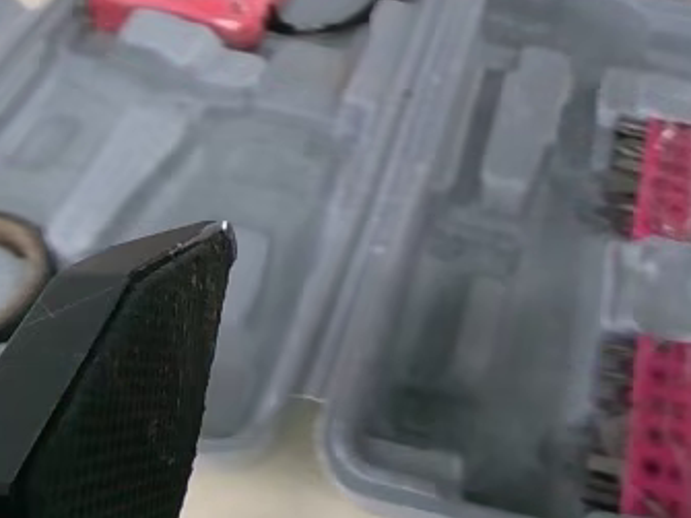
Prompt: Can you tell if the spot at 578,308 is closer to the camera than the spot at 234,149? (Y/N)
Response: Y

Prompt: Estimate the camera's range to the spot at 118,374.
Response: 7.2cm

Prompt: checking depth order, the spot at 139,366 or the spot at 491,285 nearer the camera?
Response: the spot at 139,366

Prompt: I want to know how far the spot at 392,151 is from the camera.
Response: 23.8cm

Prompt: the spot at 112,213 further than 10cm from cam
(Y/N)
Response: Y

Prompt: How distant is the spot at 112,213 from the spot at 491,285?
Response: 10.7cm

Prompt: Length of the straight line joining the spot at 118,374 and the spot at 578,308?
Response: 16.8cm

